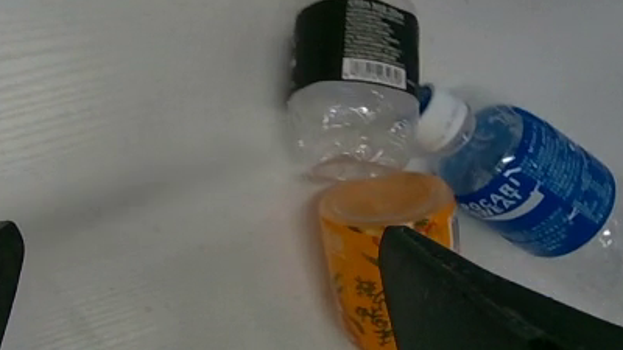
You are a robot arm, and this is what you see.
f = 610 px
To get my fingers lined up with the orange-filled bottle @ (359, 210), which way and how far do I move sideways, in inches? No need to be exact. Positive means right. 3
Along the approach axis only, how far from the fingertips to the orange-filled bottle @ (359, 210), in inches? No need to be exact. 3
